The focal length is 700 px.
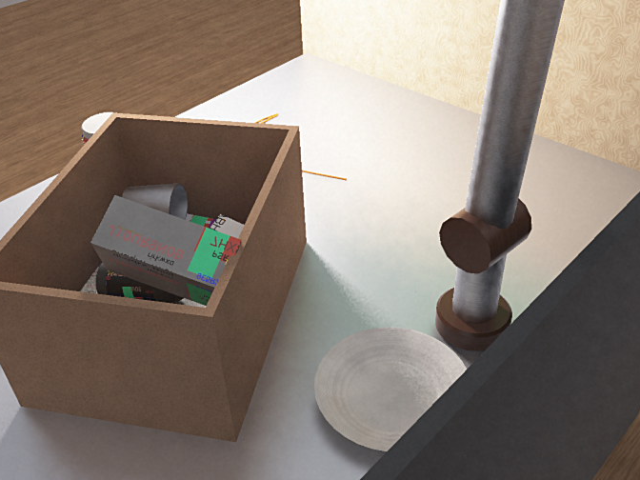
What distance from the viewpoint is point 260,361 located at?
943 millimetres

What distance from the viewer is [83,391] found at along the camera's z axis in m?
0.866

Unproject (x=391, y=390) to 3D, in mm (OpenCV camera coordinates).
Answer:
(94, 197, 913)

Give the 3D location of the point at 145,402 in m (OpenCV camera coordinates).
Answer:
(-0.214, 0.199, 0.851)

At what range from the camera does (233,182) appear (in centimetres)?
110.5

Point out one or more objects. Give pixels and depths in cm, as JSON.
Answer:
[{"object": "box", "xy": [162, 250], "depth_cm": 79.8}, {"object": "plate", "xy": [383, 383], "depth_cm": 92.4}]

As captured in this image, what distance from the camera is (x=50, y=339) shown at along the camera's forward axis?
0.811 metres

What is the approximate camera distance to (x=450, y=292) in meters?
1.008

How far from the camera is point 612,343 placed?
3.299 ft

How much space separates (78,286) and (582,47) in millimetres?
946

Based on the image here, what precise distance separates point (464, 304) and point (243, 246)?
324 millimetres

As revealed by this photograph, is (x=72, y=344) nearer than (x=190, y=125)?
Yes

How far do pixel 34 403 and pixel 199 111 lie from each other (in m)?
0.806

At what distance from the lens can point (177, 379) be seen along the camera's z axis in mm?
808

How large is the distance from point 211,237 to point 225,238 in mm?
15

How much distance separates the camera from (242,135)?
3.430 feet

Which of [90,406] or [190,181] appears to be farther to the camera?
[190,181]

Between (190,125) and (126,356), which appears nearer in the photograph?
(126,356)
